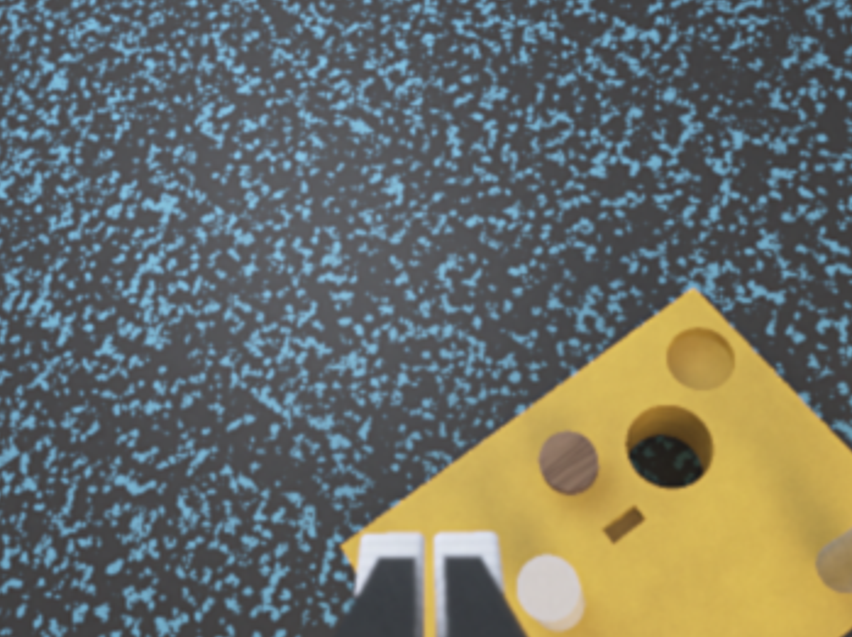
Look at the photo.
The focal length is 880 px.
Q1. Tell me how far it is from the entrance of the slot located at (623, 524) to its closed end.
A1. 0.008 meters.

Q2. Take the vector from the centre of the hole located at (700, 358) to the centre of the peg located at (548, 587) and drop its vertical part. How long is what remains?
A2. 0.116 meters.

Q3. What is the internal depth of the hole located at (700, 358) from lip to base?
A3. 0.010 meters.

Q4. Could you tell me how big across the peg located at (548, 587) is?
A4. 0.021 meters.

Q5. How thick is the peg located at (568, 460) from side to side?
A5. 0.024 meters.

